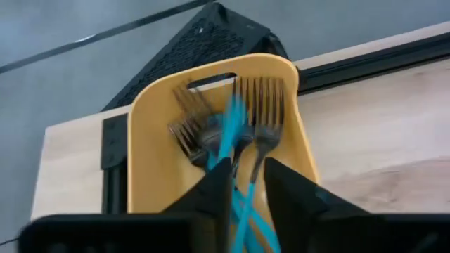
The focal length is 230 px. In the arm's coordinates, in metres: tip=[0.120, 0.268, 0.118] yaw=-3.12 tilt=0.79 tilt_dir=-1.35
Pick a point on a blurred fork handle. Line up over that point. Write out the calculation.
Blurred fork handle: at (226, 150)
Going straight down, the gripper lands at: (263, 199)
Offset right in the image: about -0.030 m
Offset up in the image: about 0.043 m
Image right, in the arm's axes = (cos(yaw), sin(yaw)) = (cos(-3.12), sin(-3.12)) = (-1.000, -0.022)
Image up, in the arm's axes = (-sin(yaw), cos(yaw)) = (0.022, -1.000)
Move = offset right * image right + offset up * image up = -0.030 * (-1.000, -0.022) + 0.043 * (0.022, -1.000) = (0.031, -0.042) m
Goal = tip + move = (0.120, 0.268) + (0.031, -0.042) = (0.151, 0.226) m
Distance to move = sqrt(0.031^2 + (-0.042)^2) = 0.052 m
Already lined up (within 0.02 m)? 0.052 >= 0.02, so no
